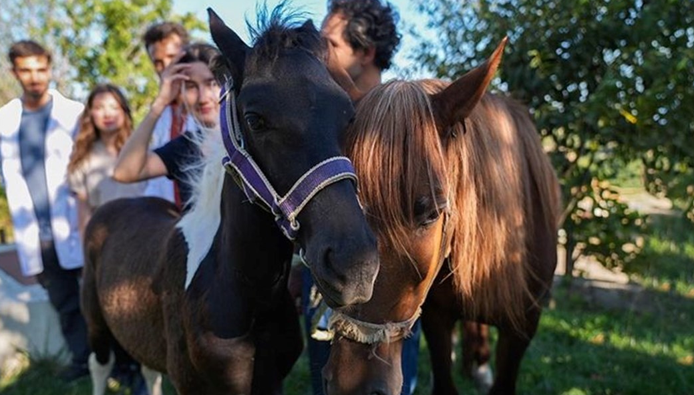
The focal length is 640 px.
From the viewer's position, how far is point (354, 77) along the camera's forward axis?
295cm

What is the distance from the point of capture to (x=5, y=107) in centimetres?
472

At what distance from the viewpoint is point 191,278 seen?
2333 mm

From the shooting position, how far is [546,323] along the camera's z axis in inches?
226

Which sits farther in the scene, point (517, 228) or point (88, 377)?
point (88, 377)

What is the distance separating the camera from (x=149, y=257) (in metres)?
2.85

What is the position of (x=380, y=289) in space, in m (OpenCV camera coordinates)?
(0.10, 0.27, 1.89)

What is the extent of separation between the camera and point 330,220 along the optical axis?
1.59 metres

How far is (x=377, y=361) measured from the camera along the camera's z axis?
1.91 m

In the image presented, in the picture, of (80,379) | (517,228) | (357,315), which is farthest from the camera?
(80,379)

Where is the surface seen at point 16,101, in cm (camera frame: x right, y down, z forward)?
(-247, -72, 473)

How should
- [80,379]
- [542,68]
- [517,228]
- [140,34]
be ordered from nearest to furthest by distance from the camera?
1. [517,228]
2. [80,379]
3. [542,68]
4. [140,34]

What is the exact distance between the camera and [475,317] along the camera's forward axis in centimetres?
298

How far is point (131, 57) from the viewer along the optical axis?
337 inches

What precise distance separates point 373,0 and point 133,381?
10.2 ft

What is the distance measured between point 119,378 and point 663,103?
443cm

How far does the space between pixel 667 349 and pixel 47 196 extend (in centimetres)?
494

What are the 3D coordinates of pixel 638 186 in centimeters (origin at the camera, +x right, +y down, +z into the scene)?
(446, -16, 981)

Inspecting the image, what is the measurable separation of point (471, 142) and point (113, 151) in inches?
112

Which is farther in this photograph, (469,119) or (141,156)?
(141,156)

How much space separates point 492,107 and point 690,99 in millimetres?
2499

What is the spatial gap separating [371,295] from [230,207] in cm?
68
